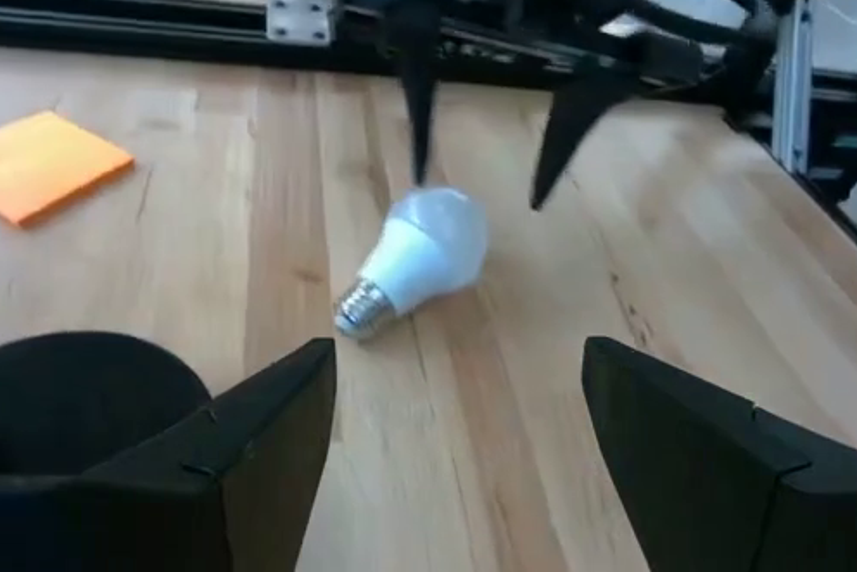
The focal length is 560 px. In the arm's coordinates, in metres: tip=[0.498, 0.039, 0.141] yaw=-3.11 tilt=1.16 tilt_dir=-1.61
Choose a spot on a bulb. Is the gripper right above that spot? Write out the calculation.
Bulb: pixel (413, 260)
Going straight down, the gripper lands: below the image
Offset right in the image ≈ 0.002 m
Offset up in the image ≈ 0.134 m
Image right, in the arm's axes = (cos(yaw), sin(yaw)) = (cos(-3.11), sin(-3.11)) = (-1.000, -0.032)
Image up, in the arm's axes = (-sin(yaw), cos(yaw)) = (0.032, -1.000)
Move = offset right * image right + offset up * image up = 0.002 * (-1.000, -0.032) + 0.134 * (0.032, -1.000) = (0.002, -0.134) m
Goal = tip + move = (0.498, 0.039) + (0.002, -0.134) = (0.500, -0.095) m
Distance to move = sqrt(0.002^2 + (-0.134)^2) = 0.134 m
Lined up (within 0.02 m)? 0.134 >= 0.02, so no
